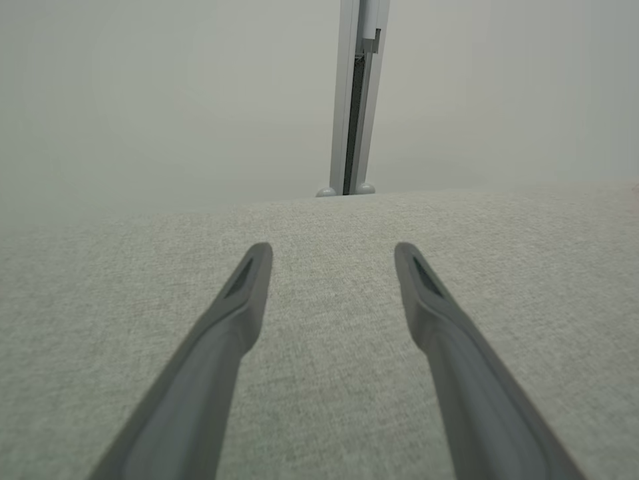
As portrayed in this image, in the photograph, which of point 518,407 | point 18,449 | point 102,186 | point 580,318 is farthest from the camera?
point 102,186

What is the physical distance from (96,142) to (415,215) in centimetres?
47.0

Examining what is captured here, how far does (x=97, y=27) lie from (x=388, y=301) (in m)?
0.50

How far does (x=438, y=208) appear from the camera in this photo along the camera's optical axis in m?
0.26

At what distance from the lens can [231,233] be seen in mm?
217

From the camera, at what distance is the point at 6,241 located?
0.21 metres

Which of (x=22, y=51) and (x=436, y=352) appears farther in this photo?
(x=22, y=51)

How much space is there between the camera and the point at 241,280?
88 mm

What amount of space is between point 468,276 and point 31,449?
192mm

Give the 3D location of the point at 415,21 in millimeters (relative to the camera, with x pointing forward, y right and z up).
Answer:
(499, 155, 353)

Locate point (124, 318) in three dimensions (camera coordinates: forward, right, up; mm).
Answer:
(148, -86, -34)

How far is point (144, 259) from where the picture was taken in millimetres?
189

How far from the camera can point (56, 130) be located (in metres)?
0.45

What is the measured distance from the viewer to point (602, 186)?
0.33 meters

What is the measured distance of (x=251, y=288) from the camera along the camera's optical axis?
0.280 feet

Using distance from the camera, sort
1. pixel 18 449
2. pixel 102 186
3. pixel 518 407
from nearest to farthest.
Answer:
pixel 518 407 → pixel 18 449 → pixel 102 186

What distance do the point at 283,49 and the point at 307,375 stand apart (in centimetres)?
47.9

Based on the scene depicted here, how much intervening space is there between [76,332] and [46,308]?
1.06 inches

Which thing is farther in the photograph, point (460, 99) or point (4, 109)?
point (460, 99)

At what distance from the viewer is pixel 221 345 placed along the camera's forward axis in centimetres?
7.2

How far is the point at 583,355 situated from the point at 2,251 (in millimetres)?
311

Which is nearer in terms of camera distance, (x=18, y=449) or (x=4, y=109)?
(x=18, y=449)

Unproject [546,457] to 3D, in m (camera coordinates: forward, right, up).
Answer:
(0.047, 0.035, -0.034)
